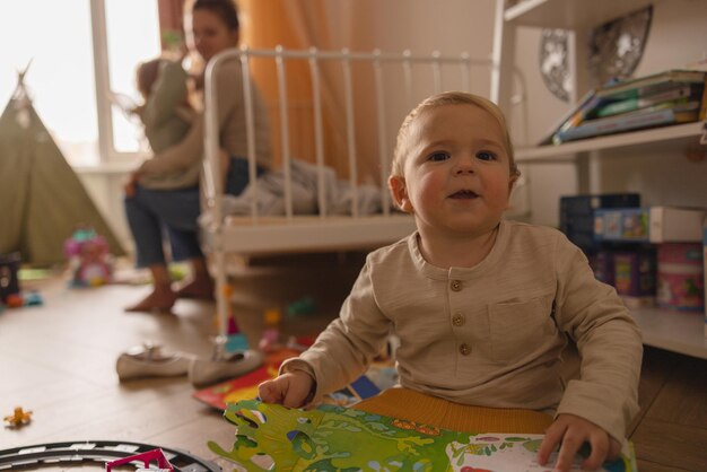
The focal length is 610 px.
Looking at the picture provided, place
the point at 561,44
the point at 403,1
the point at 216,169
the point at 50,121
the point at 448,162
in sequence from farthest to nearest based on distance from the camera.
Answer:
1. the point at 50,121
2. the point at 403,1
3. the point at 561,44
4. the point at 216,169
5. the point at 448,162

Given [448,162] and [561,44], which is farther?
[561,44]

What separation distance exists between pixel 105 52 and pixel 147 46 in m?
0.27

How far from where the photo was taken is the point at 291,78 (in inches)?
107

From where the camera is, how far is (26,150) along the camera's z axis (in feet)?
11.2

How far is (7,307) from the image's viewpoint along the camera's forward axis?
228cm

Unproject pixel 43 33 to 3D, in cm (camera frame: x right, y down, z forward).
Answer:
(-188, -123, 367)

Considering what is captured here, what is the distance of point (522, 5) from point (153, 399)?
1.19 m

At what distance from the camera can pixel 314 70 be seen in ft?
4.99

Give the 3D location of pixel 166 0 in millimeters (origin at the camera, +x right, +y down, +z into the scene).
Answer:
(-1121, -1412, 3635)

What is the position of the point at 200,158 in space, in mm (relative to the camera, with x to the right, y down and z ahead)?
(-535, -271, 2119)

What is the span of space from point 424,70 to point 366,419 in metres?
1.79

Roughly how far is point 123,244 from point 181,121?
203 centimetres

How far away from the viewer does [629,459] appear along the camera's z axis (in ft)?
1.87

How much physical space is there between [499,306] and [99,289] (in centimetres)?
241

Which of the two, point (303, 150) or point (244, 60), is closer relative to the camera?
point (244, 60)

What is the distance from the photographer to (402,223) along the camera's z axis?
5.34 feet

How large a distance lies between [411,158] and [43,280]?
2.86 m

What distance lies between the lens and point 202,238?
2.37 meters

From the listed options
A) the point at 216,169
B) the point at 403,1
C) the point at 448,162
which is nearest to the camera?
the point at 448,162

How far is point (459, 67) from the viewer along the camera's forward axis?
2104 mm

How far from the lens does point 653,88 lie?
3.91 feet

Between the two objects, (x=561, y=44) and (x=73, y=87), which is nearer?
(x=561, y=44)
